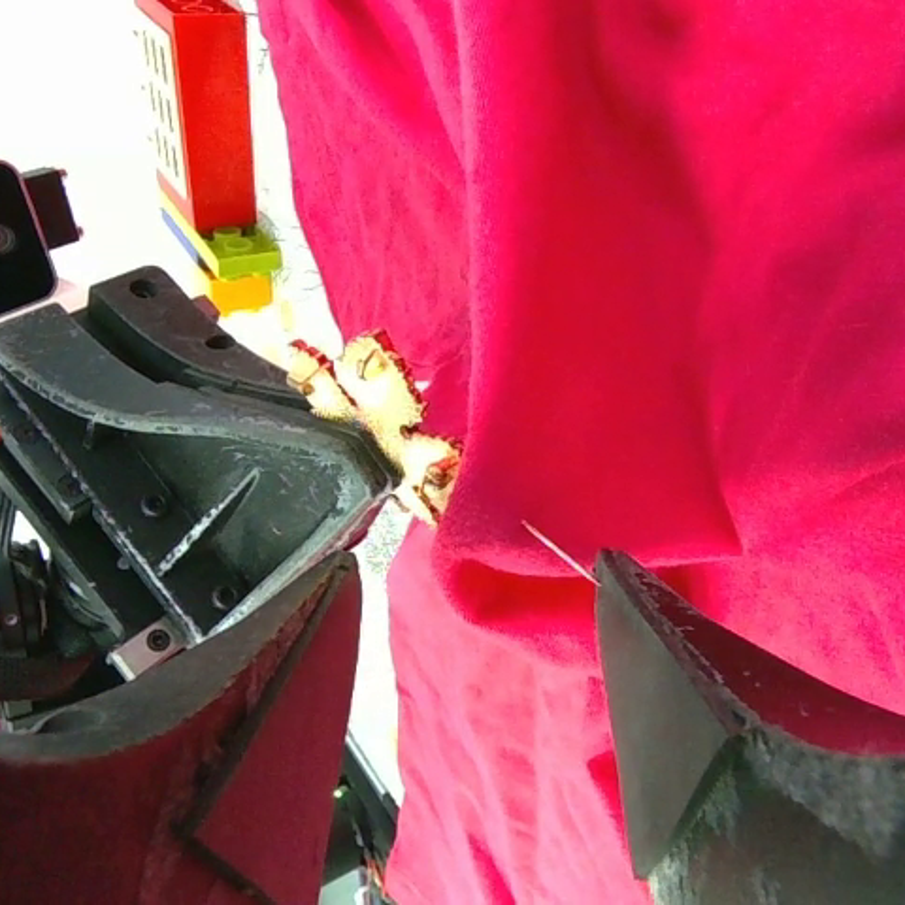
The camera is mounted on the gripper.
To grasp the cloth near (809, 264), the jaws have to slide right.
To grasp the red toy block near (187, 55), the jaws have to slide left.
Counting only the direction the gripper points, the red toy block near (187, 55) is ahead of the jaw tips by 27.8 centimetres.
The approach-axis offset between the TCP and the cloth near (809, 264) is 4.1 centimetres.
